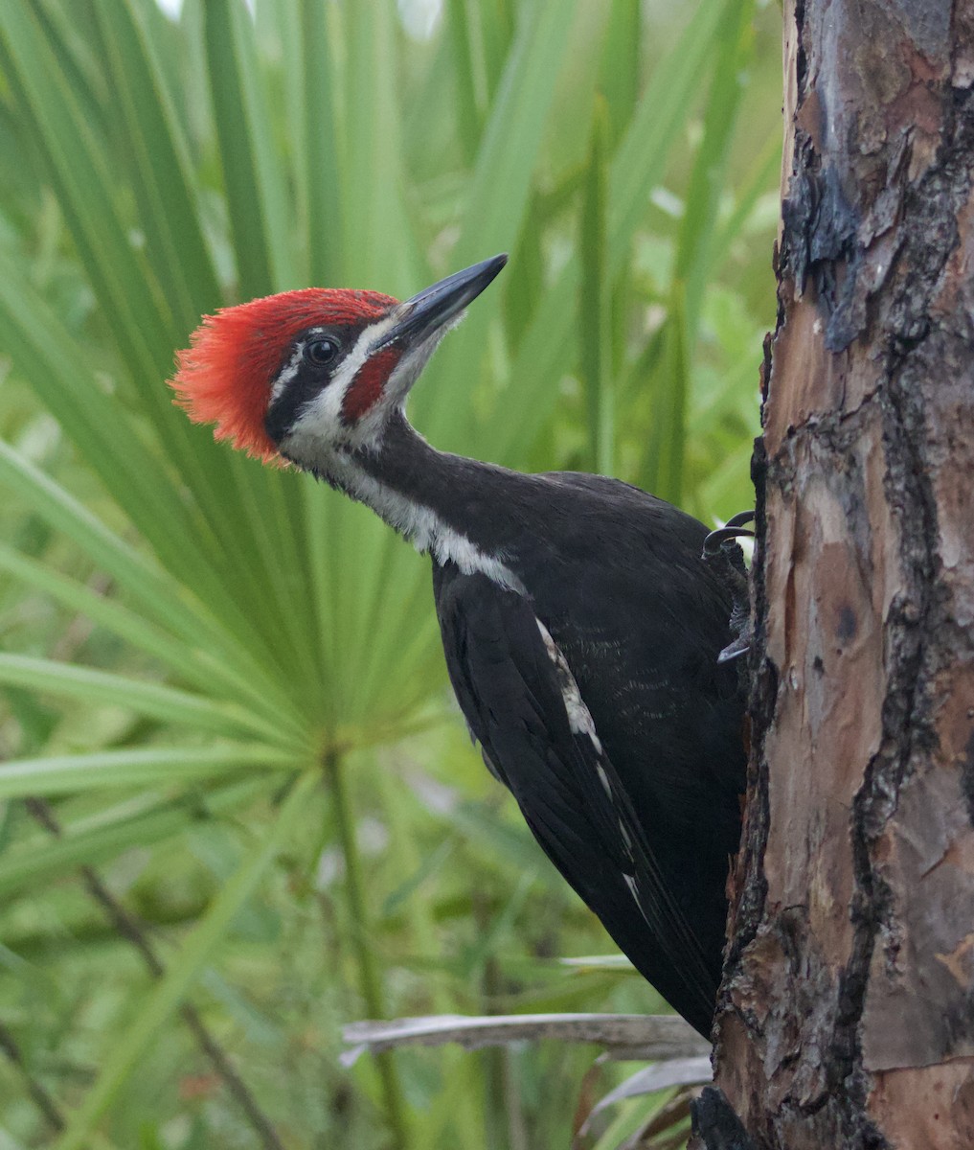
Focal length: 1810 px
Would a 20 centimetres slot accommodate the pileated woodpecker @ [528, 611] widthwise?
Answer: yep
